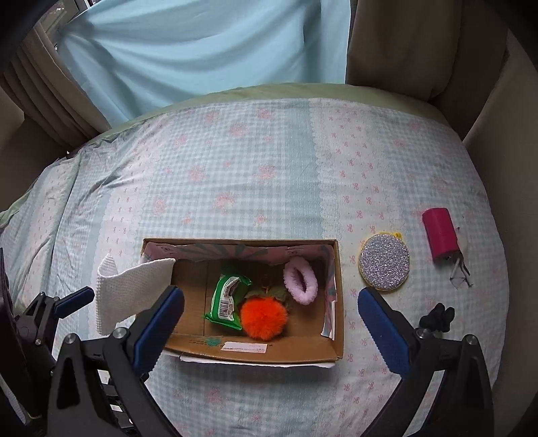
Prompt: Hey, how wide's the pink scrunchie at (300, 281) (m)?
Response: 0.049 m

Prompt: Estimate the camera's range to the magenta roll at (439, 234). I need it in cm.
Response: 30.4 cm

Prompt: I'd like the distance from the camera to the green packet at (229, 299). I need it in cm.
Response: 31.8 cm

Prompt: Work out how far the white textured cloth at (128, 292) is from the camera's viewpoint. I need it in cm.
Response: 20.1 cm

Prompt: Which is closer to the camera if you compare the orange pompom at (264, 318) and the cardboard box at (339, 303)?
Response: The cardboard box

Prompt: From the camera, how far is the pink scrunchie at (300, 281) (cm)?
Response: 32.4 cm

